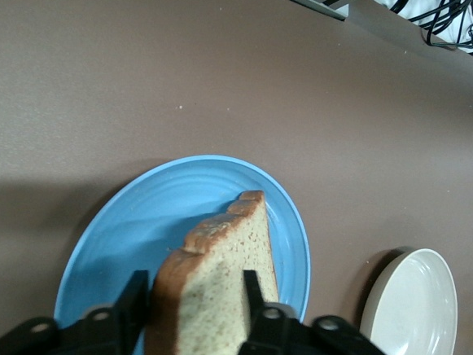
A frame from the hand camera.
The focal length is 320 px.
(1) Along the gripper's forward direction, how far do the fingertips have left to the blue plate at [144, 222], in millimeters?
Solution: 58 mm.
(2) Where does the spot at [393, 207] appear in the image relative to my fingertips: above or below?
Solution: Above.
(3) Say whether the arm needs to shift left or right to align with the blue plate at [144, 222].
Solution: Left.
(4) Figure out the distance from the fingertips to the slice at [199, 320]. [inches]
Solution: 0.7 in.
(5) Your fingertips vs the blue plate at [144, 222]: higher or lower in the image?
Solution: Lower.
